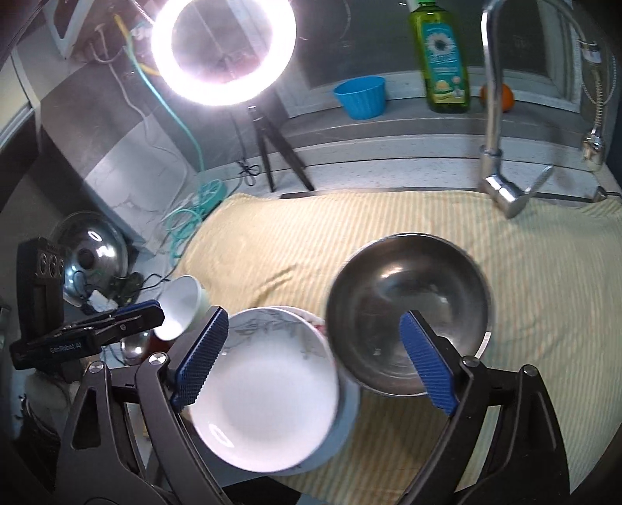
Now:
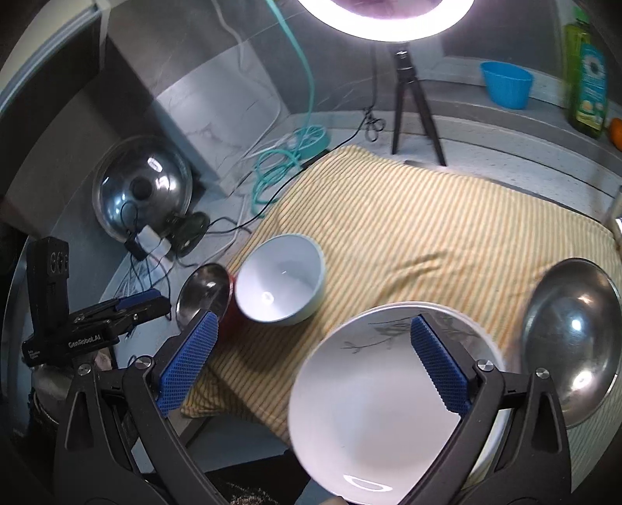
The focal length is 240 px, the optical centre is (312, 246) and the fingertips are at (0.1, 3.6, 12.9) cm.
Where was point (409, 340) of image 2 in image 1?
[260, 336]
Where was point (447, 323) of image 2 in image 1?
[279, 317]
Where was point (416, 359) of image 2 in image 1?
[265, 349]
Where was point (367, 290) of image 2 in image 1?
[240, 307]
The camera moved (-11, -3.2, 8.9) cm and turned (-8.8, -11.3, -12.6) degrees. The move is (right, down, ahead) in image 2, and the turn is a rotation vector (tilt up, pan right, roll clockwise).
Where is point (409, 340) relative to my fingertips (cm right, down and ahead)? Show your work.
Same point in image 1: (260, 336)
Lens distortion: too large to triangulate
Depth ~ 19.2 cm
Right of the camera ~ 8.8 cm
Down from the camera ~ 8.5 cm
From the fingertips = (right, down, depth) - fingertips = (8.8, 8.5, 19.2) - (0.1, 3.6, 12.9) = (8.7, 4.9, 6.3) cm
Between the fingers? no
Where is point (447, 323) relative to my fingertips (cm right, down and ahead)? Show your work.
Same point in image 1: (279, 317)
Lens distortion: too large to triangulate
Depth ~ 17.1 cm
Right of the camera ~ 11.4 cm
Down from the camera ~ 6.5 cm
From the fingertips = (right, down, depth) - fingertips = (11.4, 6.5, 17.1) - (0.1, 3.6, 12.9) = (11.3, 2.9, 4.2) cm
Between the fingers? no
